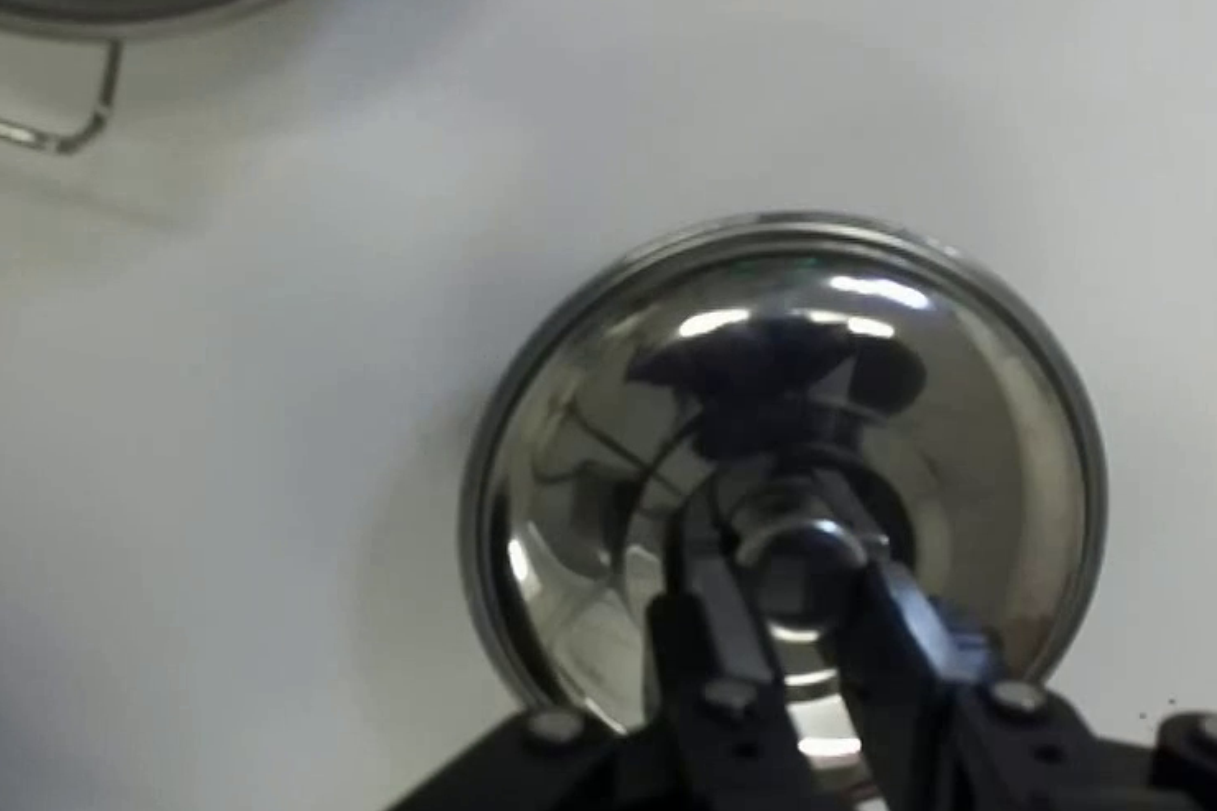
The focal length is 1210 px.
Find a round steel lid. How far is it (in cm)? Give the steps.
Location: (790, 338)
Endpoints: (463, 499), (1094, 423)
Apparent span = √((1094 − 463)² + (499 − 423)²) = 636 px
Actual span ≈ 9.8 cm
Depth = focal length × actual span / apparent span = 1210 × 9.8 / 636 = 18.6 cm
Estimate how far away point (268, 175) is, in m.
0.184
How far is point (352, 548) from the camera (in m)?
0.208
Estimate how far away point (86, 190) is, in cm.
18.2
